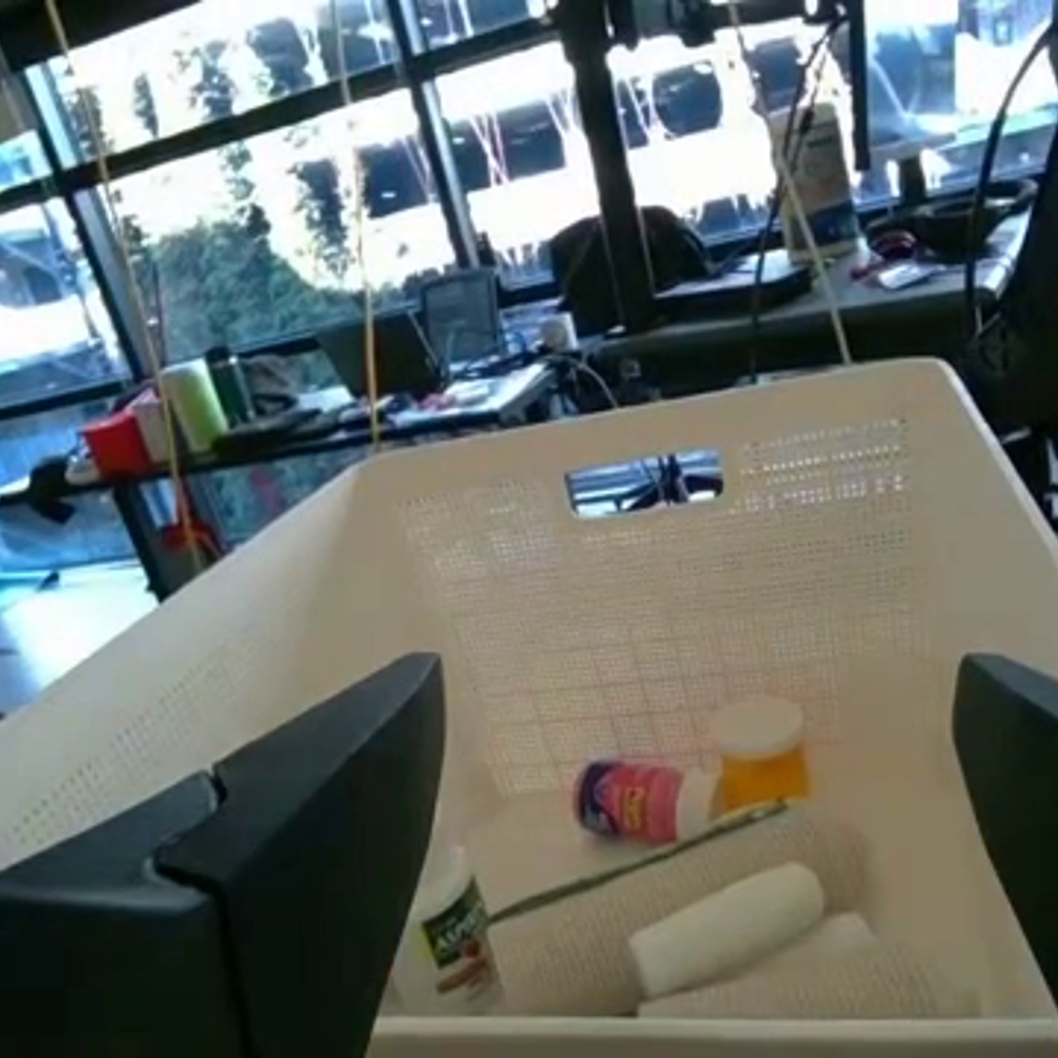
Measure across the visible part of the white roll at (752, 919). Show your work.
Actual size: about 8.5 cm
Opposite edges: (638, 977), (819, 886)
Size in pixels = sqrt((819 - 638)^2 + (977 - 886)^2) = 203 px
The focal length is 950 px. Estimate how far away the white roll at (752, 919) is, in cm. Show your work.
Distance = focal length * actual size / size in pixels = 950 * 8.5 / 203 = 39.8 cm
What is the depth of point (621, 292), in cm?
117.9
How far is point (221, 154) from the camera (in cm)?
342.5
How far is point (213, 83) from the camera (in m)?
3.339
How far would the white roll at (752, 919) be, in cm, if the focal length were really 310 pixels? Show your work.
Distance = focal length * actual size / size in pixels = 310 * 8.5 / 203 = 13.0 cm
